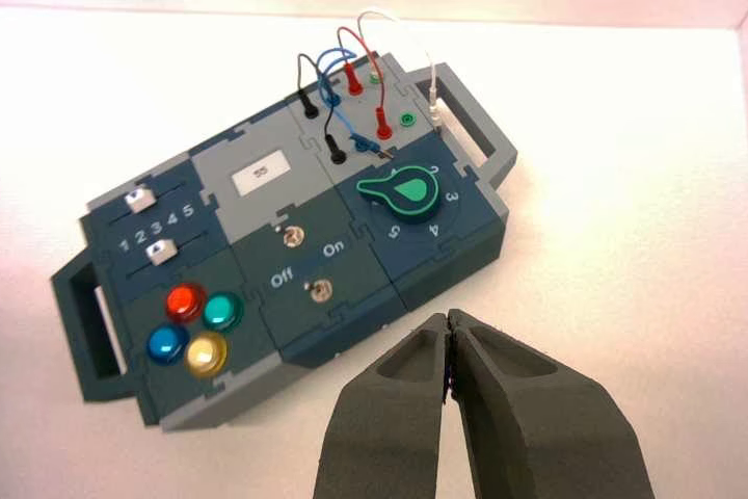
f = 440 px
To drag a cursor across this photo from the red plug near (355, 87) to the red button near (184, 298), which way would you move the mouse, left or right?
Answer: left
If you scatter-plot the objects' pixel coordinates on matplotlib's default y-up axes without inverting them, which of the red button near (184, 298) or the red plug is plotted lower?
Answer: the red plug
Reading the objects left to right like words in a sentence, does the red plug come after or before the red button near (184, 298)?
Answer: after
